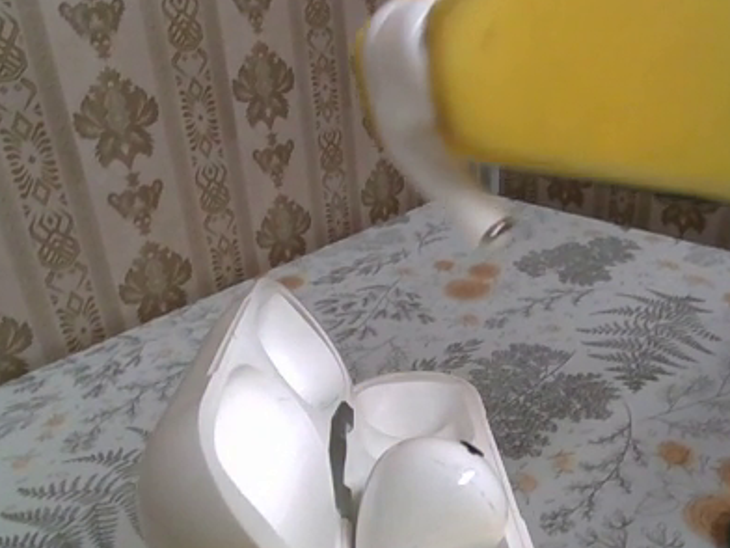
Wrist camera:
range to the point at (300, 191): 28.3 inches
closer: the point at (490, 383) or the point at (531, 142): the point at (531, 142)
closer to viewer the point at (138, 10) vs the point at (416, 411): the point at (416, 411)
